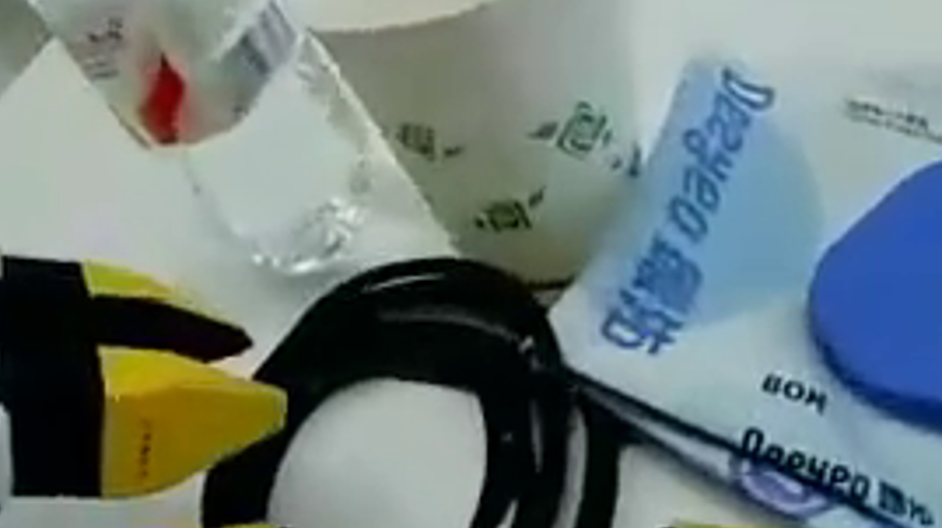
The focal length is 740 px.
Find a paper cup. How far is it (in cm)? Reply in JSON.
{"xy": [474, 29], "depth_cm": 15.6}
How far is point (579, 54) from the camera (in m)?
0.173
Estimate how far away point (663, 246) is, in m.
0.182
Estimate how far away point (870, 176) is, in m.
0.176
